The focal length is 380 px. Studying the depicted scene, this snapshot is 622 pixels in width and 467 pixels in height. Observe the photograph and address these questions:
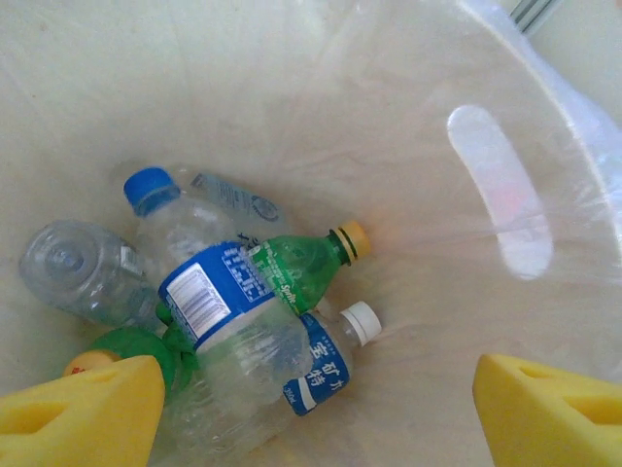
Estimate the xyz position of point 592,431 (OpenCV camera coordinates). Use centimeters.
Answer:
(4.3, 3.1, 5.8)

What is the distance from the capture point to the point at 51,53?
6.29 inches

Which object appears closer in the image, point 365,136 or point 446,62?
point 446,62

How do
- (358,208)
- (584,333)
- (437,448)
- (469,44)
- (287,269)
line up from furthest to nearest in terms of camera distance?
(358,208) > (287,269) > (437,448) > (469,44) > (584,333)

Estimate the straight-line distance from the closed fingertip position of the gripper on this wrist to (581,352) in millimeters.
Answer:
103

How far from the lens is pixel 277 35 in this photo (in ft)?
0.648

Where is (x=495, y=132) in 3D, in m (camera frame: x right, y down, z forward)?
(0.084, -0.046, 0.174)

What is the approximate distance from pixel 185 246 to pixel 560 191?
186mm

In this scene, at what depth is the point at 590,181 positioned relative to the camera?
5.63 inches

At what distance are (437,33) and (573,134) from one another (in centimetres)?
7.1

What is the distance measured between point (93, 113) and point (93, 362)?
0.127 meters

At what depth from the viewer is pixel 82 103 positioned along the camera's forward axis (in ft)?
0.619

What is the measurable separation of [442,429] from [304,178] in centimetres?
19.6

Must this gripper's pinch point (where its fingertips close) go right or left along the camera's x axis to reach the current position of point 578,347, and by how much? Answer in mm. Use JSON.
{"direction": "right", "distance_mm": 94}

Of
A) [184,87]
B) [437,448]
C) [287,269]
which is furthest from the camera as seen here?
[287,269]

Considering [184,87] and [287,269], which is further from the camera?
[287,269]

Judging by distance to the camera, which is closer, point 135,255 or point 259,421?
point 259,421

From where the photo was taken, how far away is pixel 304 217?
13.69 inches

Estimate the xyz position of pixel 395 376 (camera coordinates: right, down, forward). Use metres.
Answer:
(0.055, 0.095, 0.253)

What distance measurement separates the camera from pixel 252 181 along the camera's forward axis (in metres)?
0.319

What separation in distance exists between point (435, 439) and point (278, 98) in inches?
8.26

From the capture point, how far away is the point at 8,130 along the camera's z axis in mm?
161

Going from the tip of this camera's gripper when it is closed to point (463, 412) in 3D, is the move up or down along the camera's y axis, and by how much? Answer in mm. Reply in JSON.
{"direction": "down", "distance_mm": 53}

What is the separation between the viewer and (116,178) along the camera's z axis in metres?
0.248

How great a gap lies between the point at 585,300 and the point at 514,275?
0.122 ft

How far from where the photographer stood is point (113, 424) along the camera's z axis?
7.3cm

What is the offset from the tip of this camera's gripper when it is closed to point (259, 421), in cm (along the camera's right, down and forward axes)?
(-3.0, 6.5, 10.9)
